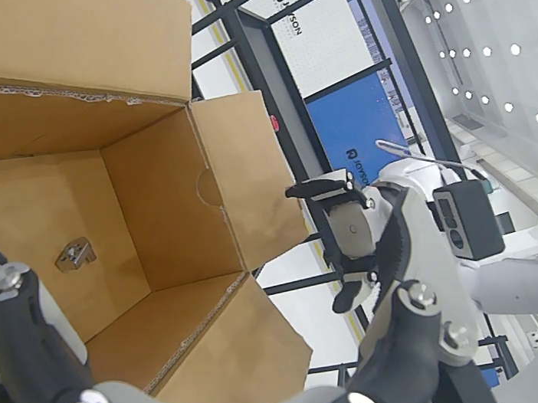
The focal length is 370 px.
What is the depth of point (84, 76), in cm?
28.3
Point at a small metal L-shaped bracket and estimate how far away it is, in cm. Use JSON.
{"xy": [76, 254], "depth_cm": 41.0}
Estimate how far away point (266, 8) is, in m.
2.804
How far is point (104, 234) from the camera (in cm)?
47.0
